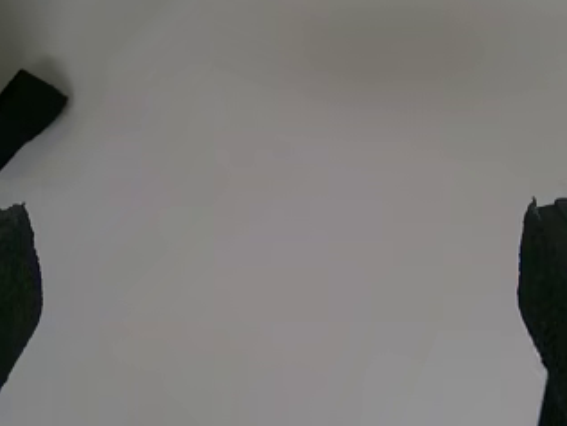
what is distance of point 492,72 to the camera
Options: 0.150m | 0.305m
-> 0.305m
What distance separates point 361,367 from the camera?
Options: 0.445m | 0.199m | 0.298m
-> 0.298m
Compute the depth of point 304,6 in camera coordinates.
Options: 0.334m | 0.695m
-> 0.334m
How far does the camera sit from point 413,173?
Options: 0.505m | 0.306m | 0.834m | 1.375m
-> 0.306m
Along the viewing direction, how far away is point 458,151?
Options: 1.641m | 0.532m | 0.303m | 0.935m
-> 0.303m
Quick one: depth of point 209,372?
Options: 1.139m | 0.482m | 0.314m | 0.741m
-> 0.314m
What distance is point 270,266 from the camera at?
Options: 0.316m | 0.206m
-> 0.316m
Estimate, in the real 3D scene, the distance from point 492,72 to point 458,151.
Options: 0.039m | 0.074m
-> 0.039m
